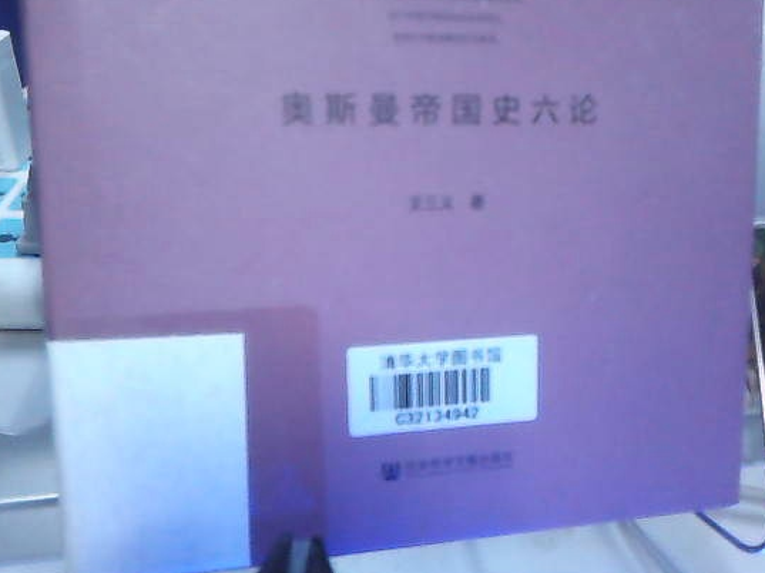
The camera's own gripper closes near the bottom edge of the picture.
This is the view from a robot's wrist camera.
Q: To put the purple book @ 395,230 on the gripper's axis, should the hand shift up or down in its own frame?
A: Go up.
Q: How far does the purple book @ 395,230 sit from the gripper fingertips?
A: 6.1 cm away.
